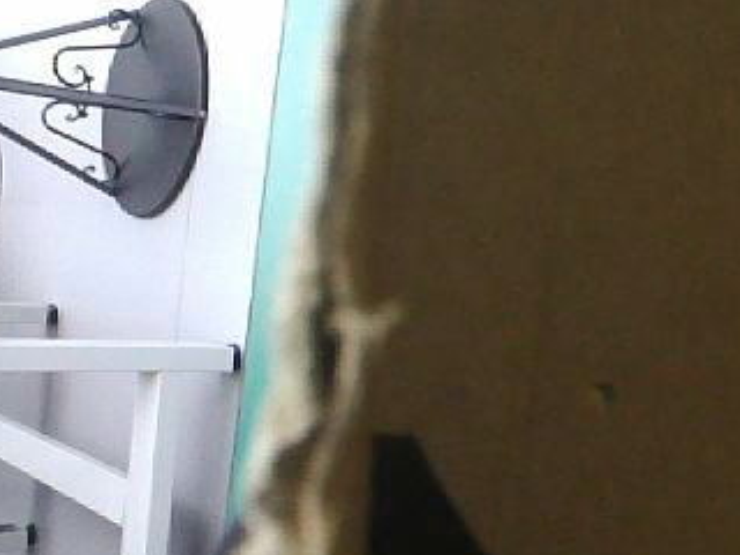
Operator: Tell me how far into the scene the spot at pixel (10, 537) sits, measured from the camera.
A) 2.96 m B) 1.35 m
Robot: A) 2.96 m
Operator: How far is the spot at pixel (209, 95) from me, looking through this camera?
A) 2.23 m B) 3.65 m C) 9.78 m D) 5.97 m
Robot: A) 2.23 m
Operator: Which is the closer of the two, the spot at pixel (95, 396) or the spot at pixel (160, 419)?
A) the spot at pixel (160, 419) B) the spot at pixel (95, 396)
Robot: A) the spot at pixel (160, 419)
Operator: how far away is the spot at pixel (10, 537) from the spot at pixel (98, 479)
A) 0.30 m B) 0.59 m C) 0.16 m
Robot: B) 0.59 m
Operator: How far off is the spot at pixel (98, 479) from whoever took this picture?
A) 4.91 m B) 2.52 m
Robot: B) 2.52 m
